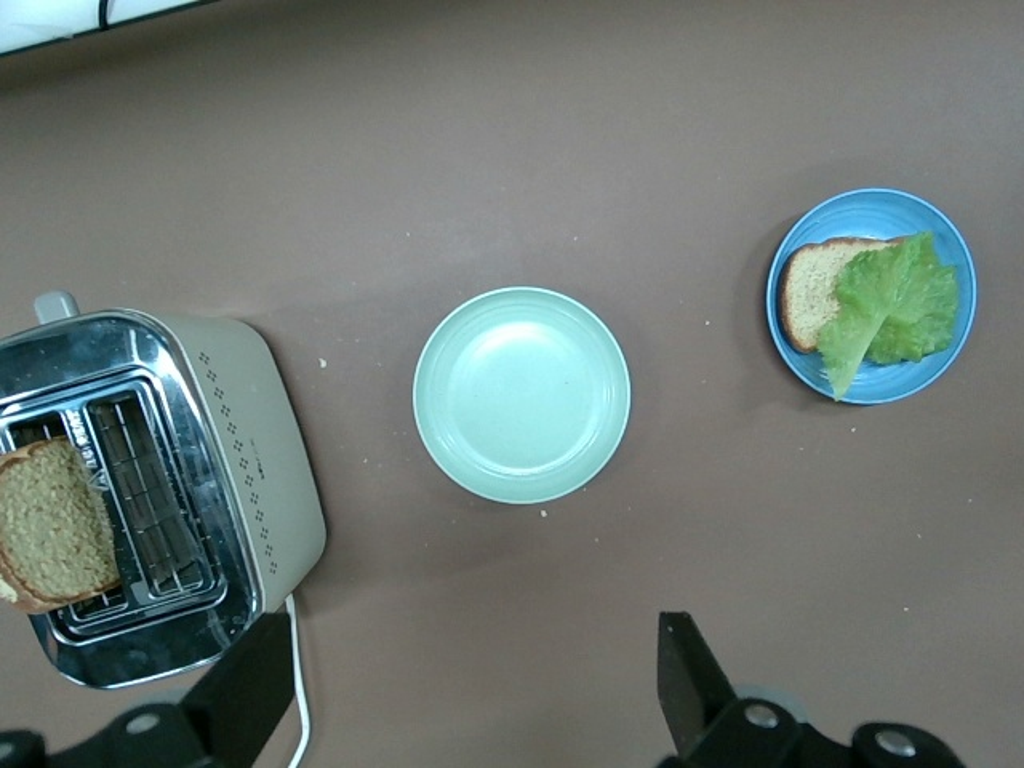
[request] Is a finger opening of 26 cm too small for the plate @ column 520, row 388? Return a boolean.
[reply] False
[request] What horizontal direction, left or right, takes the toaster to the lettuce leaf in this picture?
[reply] Right.
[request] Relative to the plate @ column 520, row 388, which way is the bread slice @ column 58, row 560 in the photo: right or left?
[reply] Left.
